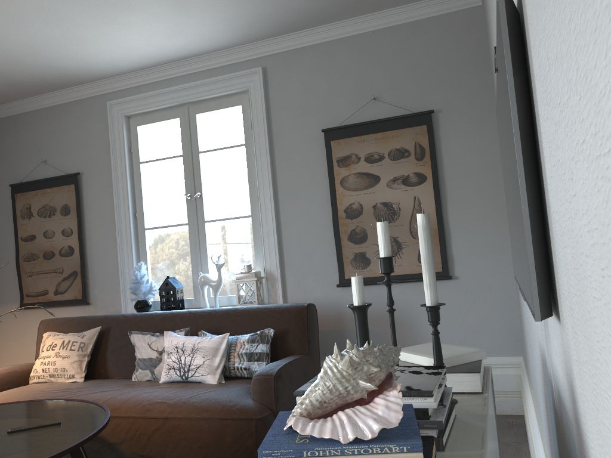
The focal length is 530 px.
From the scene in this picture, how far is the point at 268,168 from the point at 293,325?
1.28 metres

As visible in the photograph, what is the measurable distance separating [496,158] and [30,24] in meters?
3.10

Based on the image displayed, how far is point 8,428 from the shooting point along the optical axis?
2.31 meters

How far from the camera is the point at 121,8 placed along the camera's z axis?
326cm

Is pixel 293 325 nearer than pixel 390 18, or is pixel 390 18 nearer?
pixel 293 325

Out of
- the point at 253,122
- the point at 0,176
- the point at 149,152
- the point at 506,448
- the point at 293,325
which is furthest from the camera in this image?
the point at 0,176

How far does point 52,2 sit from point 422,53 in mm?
2345

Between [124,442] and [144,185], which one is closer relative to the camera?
[124,442]

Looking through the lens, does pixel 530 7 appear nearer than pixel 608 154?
No

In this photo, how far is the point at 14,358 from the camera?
478 centimetres

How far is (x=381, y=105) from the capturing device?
12.1 feet

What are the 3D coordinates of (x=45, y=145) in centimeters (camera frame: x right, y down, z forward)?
(-232, -72, 472)

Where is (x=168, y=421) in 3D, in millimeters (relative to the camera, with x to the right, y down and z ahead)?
(-693, 991, 2678)

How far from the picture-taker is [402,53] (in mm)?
3655

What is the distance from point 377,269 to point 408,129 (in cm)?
98

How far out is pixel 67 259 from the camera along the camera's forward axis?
4.56 meters

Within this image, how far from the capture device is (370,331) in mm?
3688

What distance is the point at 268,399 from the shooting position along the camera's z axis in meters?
2.67

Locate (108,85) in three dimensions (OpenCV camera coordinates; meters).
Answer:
(-1.66, -1.18, 4.46)

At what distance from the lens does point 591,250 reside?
53 centimetres

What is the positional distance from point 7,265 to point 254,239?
2.48 meters

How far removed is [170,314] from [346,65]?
213 cm

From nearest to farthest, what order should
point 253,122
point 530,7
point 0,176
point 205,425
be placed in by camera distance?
point 530,7
point 205,425
point 253,122
point 0,176
